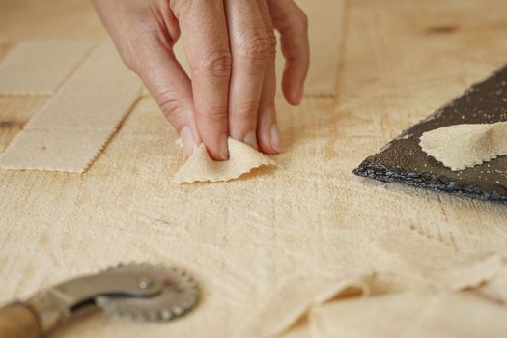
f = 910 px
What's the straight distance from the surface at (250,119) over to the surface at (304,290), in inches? Going straight from the surface at (250,119) to the surface at (304,290) covers 4.8 in.
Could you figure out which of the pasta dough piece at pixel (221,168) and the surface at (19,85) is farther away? Between the pasta dough piece at pixel (221,168) and the surface at (19,85), the more distant from the lens is the surface at (19,85).
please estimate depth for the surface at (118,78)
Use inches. From where the picture was taken, the surface at (118,78) is about 23.8 in away.
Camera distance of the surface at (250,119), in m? The surface at (250,119) appears at a camera distance of 0.480 m.
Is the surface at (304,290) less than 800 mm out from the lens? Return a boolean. True
